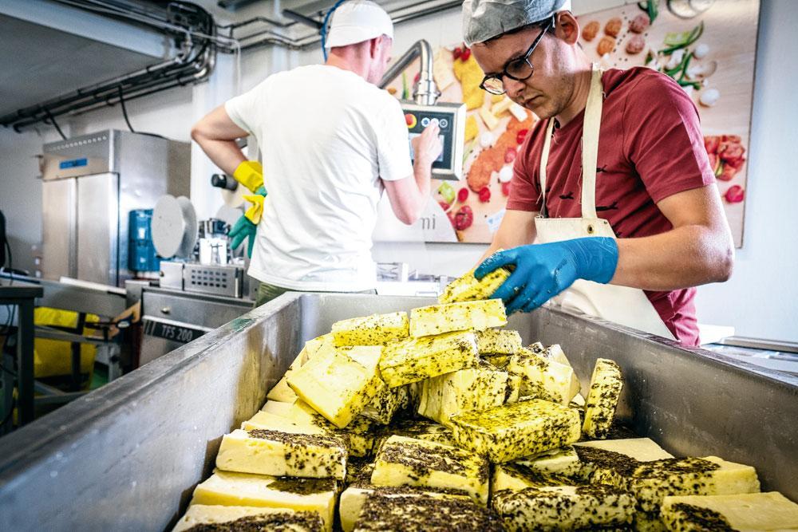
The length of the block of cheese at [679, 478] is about sixteen centimetres.
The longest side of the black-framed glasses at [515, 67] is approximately seventeen centimetres.
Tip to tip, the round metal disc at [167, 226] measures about twenty-three centimetres.
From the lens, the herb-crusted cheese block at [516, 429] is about sixty-five centimetres away.
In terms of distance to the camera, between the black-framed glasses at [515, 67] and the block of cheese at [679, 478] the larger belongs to the black-framed glasses.
